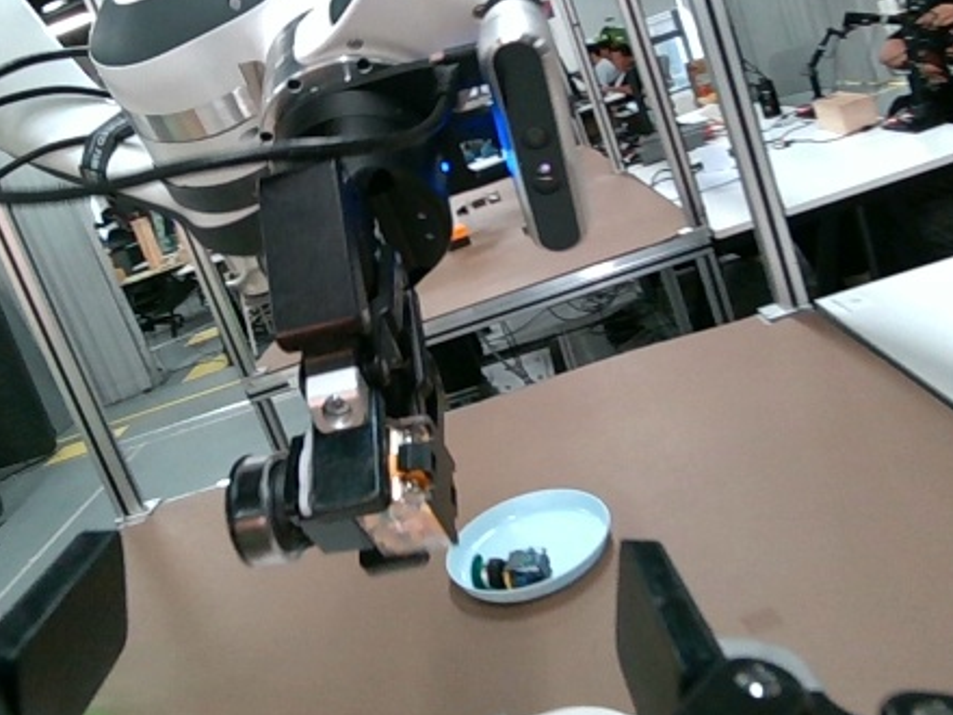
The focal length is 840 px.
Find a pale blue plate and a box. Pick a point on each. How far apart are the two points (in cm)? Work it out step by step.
Pale blue plate: at (566, 523), depth ≈ 92.4 cm
Box: at (845, 111), depth ≈ 251.6 cm
Gap in the image plane ≈ 131.0 cm
Depth gap = 251.6 - 92.4 = 159.2 cm
Straight-line distance = √(gap in the image plane² + depth gap²) = √(131.0² + 159.2²) = 206.2 cm
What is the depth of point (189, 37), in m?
0.358
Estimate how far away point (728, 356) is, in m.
1.228
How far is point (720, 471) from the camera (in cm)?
94.3
